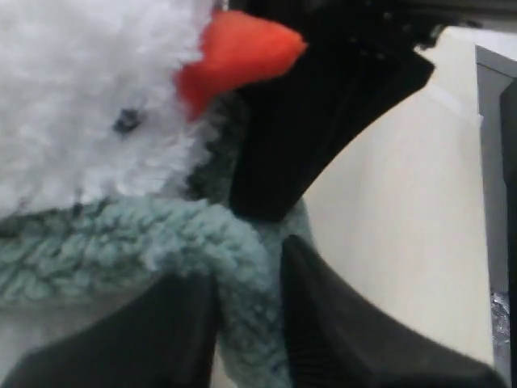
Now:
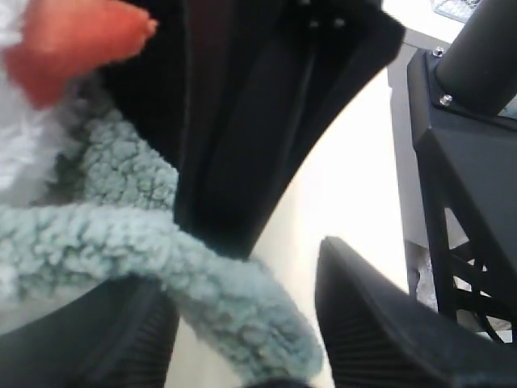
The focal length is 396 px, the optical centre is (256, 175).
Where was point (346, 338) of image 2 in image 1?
on the gripper
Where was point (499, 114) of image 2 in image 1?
out of view
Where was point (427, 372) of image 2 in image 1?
on the gripper
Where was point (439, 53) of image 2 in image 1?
out of view
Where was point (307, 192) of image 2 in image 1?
[392, 217]
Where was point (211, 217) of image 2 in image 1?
moved
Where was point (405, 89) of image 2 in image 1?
[497, 119]
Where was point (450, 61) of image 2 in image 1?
out of view
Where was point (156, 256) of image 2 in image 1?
moved
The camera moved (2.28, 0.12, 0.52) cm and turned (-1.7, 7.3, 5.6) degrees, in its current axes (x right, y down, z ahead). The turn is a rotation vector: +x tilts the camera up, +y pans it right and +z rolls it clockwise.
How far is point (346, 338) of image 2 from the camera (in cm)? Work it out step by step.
Same point in image 1: it moves with the camera, so can't triangulate
Depth by eye ≈ 9.3 cm
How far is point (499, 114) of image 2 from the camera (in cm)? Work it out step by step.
Same point in image 1: out of view, so can't triangulate
Depth by eye ≈ 34.1 cm
